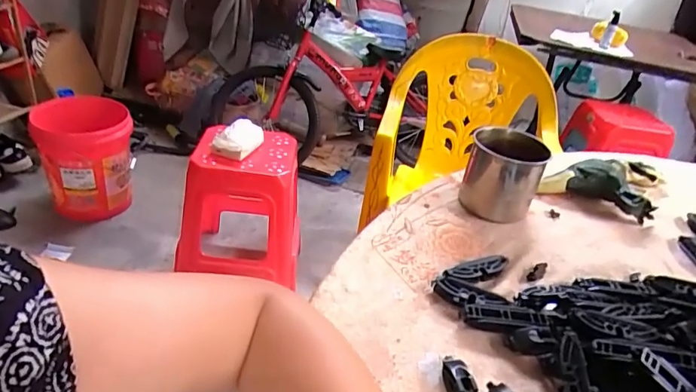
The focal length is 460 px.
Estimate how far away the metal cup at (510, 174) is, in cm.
59.0
